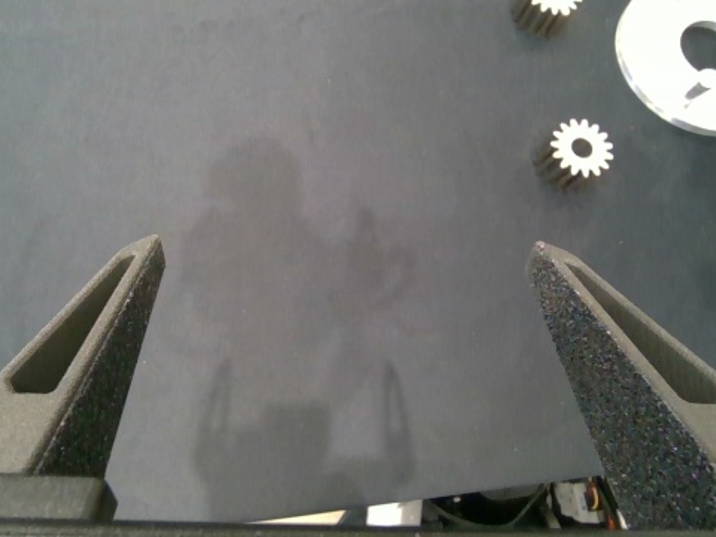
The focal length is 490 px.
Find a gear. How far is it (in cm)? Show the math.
Location: (572, 158)
Edge pixels: (554, 138), (598, 175)
Size in the image = sqrt((598 - 554)**2 + (175 - 138)**2) = 57 px
True size ~ 3.8 cm
Distance from the camera = focal length * true size / size in the image = 490 * 3.8 / 57 = 32.7 cm
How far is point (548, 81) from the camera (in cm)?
35.7
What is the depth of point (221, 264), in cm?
31.5
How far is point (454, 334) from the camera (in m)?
0.312
